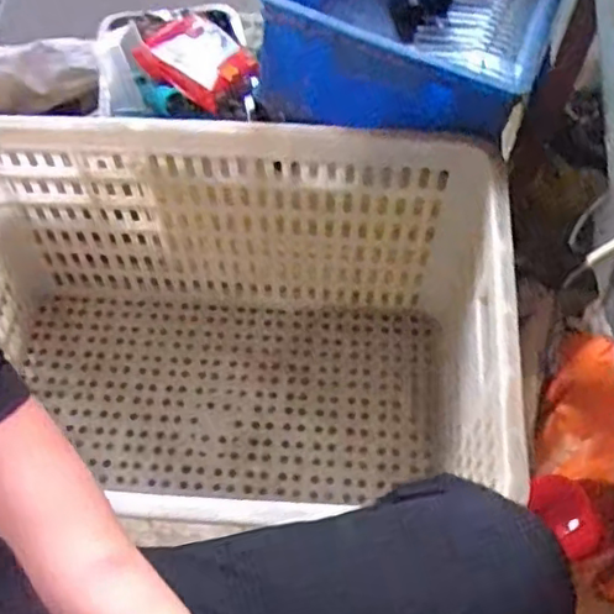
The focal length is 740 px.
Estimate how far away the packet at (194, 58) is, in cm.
84.4
